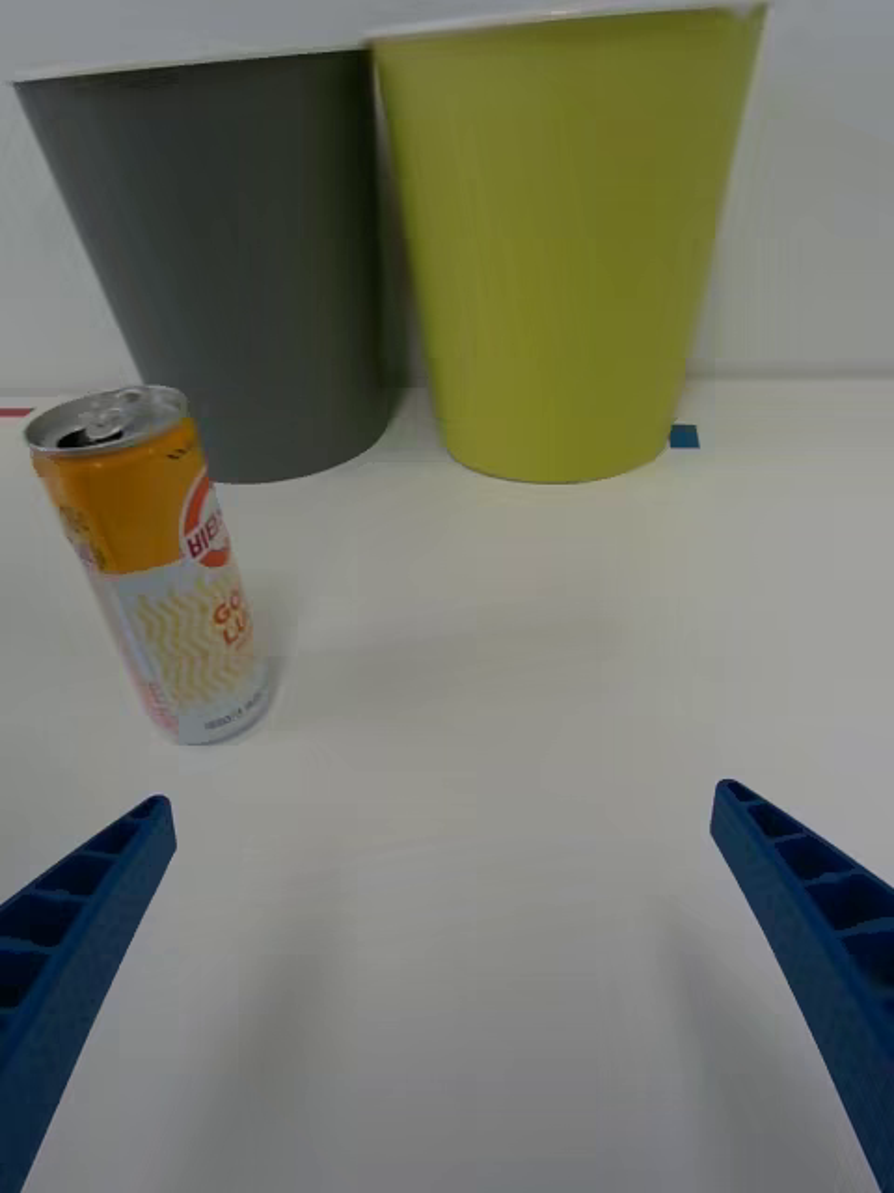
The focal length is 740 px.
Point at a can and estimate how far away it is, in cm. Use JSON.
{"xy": [166, 563], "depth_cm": 24.5}
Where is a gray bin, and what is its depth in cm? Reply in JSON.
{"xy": [224, 252], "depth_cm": 38.8}
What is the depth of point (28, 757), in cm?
30.0
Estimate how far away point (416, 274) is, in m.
0.430
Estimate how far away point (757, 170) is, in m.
0.483
